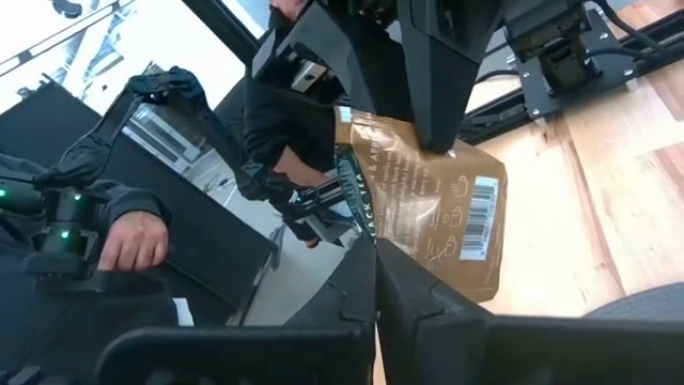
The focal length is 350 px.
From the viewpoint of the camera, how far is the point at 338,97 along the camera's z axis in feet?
0.734

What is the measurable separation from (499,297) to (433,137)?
33.1 cm

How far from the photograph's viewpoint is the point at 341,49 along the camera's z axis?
14.5 cm

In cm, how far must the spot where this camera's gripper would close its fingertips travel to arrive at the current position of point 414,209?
2.2

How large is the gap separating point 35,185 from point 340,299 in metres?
0.635

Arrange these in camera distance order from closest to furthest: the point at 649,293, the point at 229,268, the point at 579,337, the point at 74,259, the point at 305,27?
the point at 579,337 → the point at 305,27 → the point at 649,293 → the point at 74,259 → the point at 229,268

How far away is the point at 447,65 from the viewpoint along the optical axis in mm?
115

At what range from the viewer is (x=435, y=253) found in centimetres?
12.3

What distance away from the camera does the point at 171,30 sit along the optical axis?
341.0 centimetres

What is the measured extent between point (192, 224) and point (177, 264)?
0.281 meters

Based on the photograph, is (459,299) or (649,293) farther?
(649,293)

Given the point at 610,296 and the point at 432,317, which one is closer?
the point at 432,317

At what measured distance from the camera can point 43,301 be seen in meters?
0.509

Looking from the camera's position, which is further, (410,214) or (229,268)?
(229,268)

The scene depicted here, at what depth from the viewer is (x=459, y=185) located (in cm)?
12.3

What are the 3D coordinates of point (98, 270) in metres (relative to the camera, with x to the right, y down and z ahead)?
(-0.367, 0.116, 0.523)

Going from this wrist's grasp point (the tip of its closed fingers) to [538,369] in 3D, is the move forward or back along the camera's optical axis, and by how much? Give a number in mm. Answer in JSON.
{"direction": "back", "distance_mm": 73}

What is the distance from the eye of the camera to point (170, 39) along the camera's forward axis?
11.259 ft

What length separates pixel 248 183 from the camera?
2.532 ft

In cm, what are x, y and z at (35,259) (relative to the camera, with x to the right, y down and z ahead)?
(-42.6, 9.2, 48.0)

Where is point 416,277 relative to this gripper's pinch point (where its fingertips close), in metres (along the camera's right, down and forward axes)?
(0.007, 0.000, -0.032)

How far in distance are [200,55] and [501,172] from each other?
397.1 centimetres

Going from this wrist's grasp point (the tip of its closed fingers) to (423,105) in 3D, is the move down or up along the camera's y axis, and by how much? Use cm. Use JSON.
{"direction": "up", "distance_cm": 4.8}

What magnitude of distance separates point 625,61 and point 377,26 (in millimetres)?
458

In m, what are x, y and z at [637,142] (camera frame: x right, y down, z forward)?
(0.335, -0.058, 0.384)

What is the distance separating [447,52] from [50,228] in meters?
0.614

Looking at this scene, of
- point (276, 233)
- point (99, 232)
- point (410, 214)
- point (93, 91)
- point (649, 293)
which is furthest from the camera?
point (93, 91)
